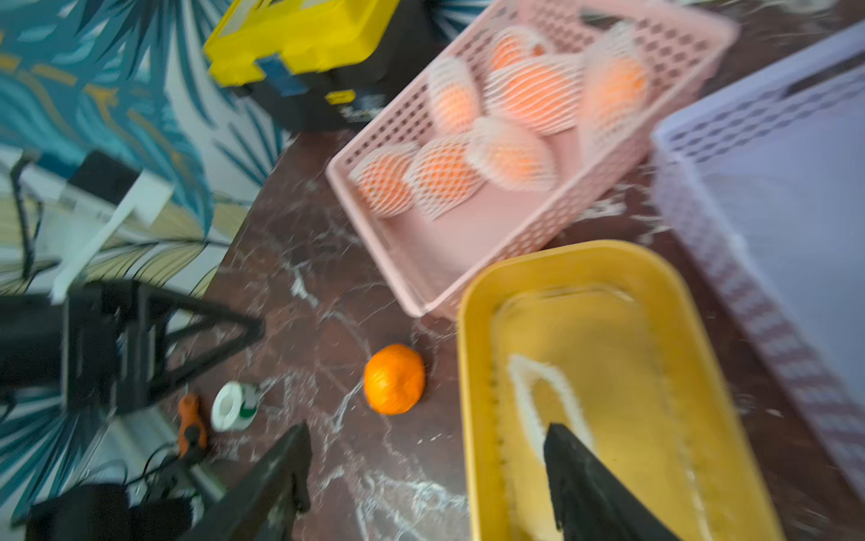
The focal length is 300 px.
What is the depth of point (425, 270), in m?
0.379
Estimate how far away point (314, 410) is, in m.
0.376
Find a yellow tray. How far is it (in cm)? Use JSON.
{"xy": [590, 307], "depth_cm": 28.5}
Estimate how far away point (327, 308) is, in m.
0.427
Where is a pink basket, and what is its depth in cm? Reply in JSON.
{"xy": [430, 256], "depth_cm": 38.2}
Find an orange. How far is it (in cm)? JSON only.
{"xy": [394, 376], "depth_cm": 29.2}
